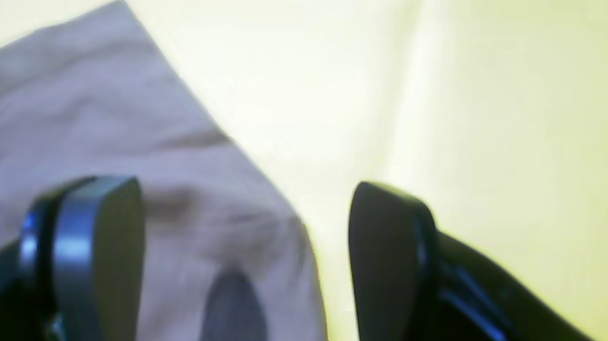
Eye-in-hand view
Prompt: how far away is the spot at (x=295, y=331) from the camera in this shot
[millimetres] No need to be exact. Number only.
Response: 190

Prompt: what depth is the spot at (x=249, y=167) at
[millimetres] No need to be exact. Number only.
Response: 213

Prompt: For this image, determine the depth of the spot at (x=49, y=159). [millimetres] No need to be exact. Number only.
Response: 205

Prompt: The spot at (x=214, y=23) is how far from the camera (millimetres)? No need to be exact. Number only.
Response: 239

Prompt: Work out how far the spot at (x=214, y=23) is from the spot at (x=49, y=159). [millimetres] No need to be exact. Number only.
Response: 98

